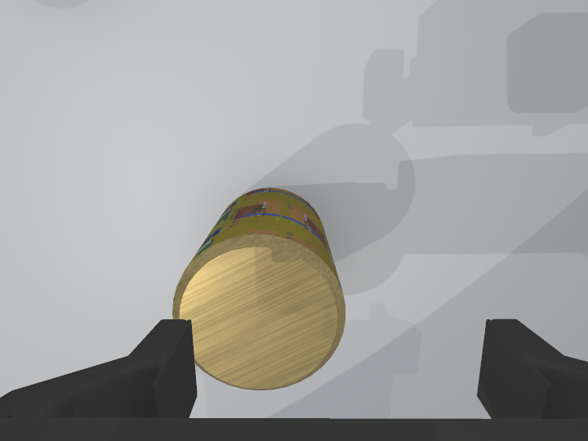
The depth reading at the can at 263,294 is 0.161 m.
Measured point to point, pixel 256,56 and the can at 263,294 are 0.152 m apart.
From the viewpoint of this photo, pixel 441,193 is 0.263 m away.
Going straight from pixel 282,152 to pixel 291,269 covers 0.116 m.
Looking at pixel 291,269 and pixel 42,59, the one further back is pixel 42,59.
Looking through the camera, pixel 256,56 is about 0.239 m away.
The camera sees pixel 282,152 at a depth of 0.255 m.
